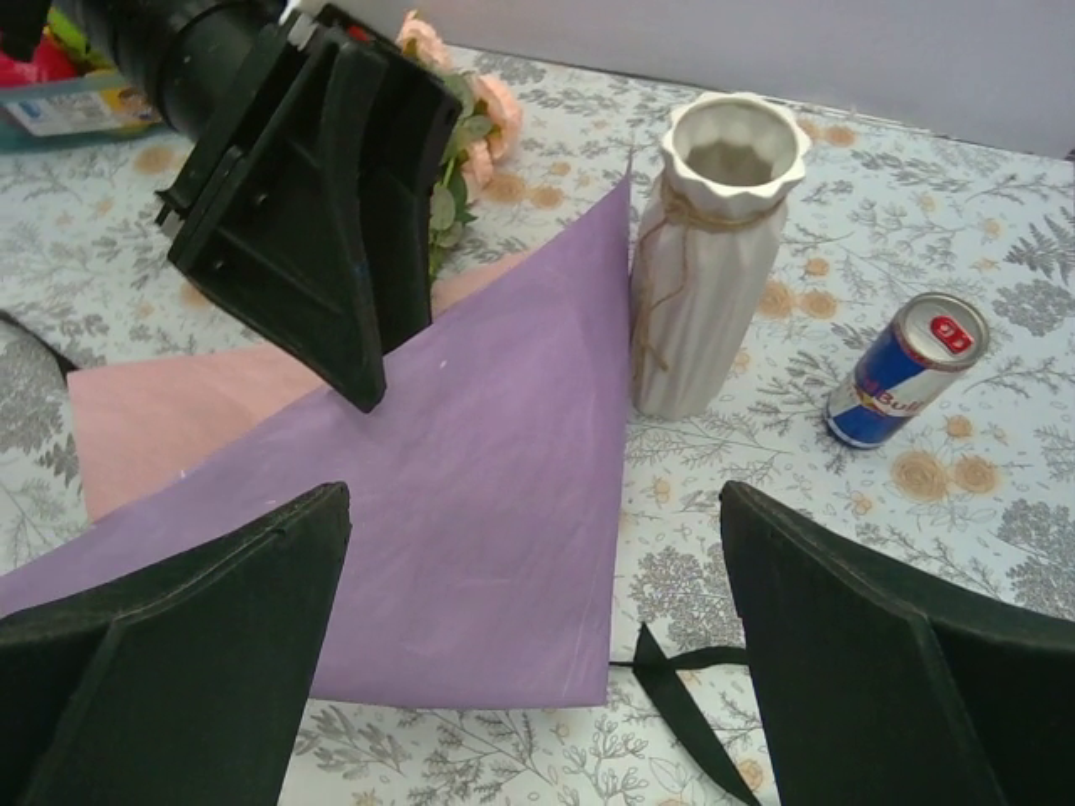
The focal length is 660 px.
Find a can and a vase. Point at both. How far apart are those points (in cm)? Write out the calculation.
Can: pixel (934, 336), depth ≈ 38.4 cm
Vase: pixel (733, 150), depth ≈ 34.4 cm
Gap across the image ≈ 16.0 cm
Depth gap = 38.4 - 34.4 = 4.0 cm
Total distance = √(gap across the image² + depth gap²) = √(16.0² + 4.0²) = 16.5 cm
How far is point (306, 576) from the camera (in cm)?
12.1
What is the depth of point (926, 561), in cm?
45.9
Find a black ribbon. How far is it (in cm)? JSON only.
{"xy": [655, 670], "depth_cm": 43.3}
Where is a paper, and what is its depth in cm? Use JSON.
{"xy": [152, 418], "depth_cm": 51.2}
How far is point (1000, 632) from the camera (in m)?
0.065
